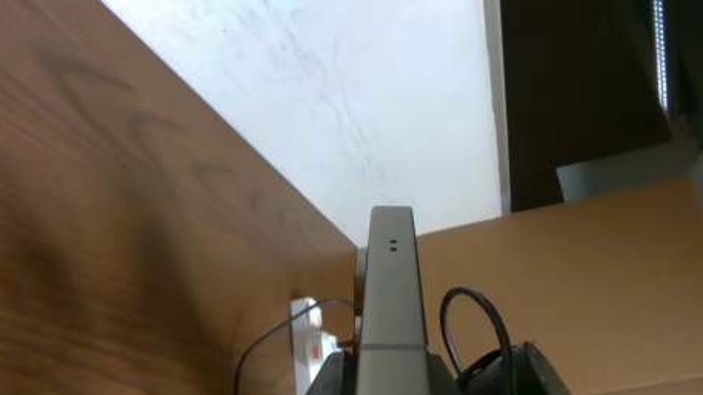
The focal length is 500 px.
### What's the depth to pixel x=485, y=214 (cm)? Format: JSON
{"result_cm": 112.1}

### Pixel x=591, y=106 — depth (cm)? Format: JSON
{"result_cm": 98.6}

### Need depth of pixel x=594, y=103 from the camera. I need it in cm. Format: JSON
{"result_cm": 98.6}

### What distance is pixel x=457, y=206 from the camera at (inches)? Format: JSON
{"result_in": 41.6}

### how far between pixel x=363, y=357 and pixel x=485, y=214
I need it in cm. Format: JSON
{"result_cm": 108.7}

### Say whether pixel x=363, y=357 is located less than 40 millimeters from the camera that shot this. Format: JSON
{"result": false}

